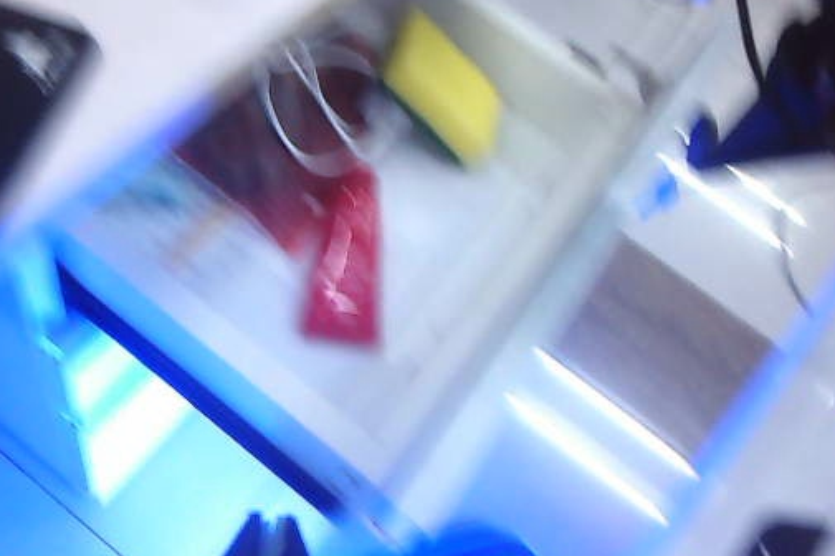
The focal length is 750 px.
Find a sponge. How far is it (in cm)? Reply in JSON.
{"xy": [443, 85], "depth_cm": 53.8}
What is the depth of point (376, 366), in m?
0.474
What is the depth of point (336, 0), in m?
0.414
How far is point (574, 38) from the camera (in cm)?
164.2
